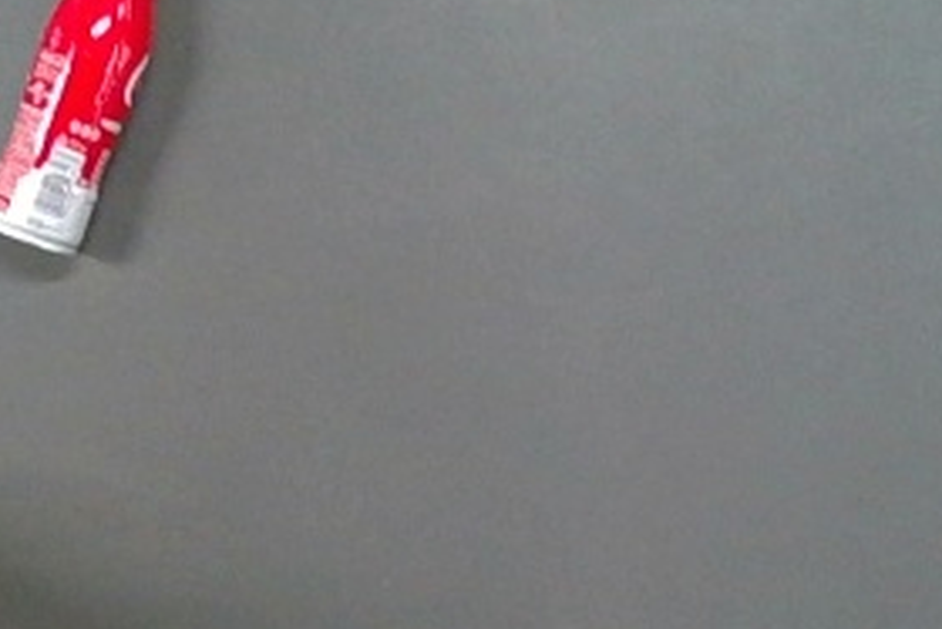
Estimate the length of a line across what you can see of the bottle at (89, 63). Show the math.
Real span ≈ 5.1 cm
Edges: (42, 46), (140, 81)
Span in pixels = √((140 − 42)² + (81 − 46)²) = 104 px
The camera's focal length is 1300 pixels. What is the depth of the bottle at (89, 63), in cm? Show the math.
Depth = focal length × real span ÷ span in pixels = 1300 × 5.1 ÷ 104 = 63.7 cm
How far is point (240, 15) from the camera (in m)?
0.678
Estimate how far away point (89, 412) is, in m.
0.708
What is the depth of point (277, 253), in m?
0.694
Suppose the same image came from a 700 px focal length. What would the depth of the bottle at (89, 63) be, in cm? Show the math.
Depth = focal length × real span ÷ span in pixels = 700 × 5.1 ÷ 104 = 34.3 cm
